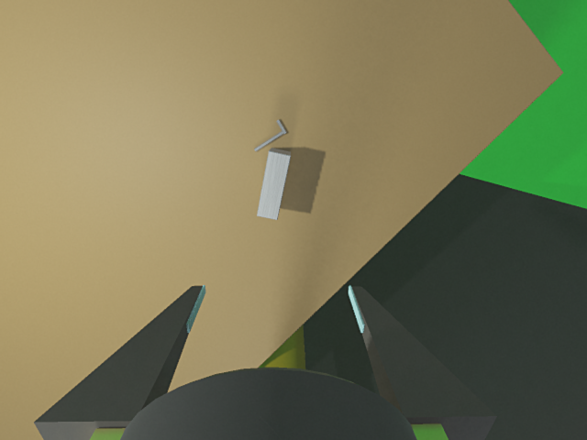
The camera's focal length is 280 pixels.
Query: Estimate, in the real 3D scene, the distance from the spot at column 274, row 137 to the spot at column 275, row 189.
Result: 7.0 centimetres
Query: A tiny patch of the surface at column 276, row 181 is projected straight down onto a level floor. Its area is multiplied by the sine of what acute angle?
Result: 90 degrees
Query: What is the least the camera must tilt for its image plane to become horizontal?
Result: 19 degrees
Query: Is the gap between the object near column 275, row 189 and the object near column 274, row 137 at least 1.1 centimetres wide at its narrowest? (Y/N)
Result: N
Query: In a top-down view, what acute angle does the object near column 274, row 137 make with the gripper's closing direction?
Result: 32 degrees
